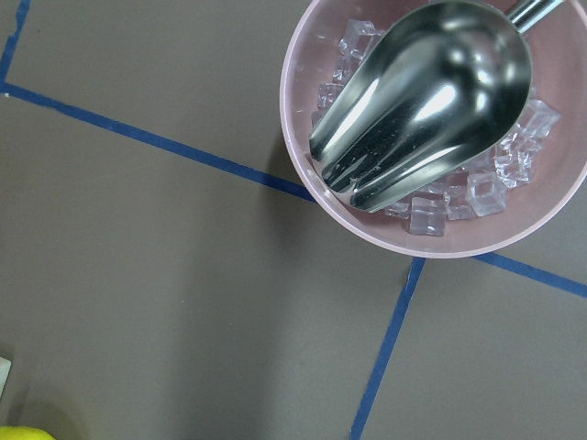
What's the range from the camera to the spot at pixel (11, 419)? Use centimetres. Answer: About 38.3 cm
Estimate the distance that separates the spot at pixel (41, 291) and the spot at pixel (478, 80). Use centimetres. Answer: About 39.3 cm
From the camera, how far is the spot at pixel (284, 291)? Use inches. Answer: About 14.5 in
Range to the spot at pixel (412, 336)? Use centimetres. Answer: About 36.1 cm
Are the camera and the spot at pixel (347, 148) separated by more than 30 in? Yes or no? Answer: No
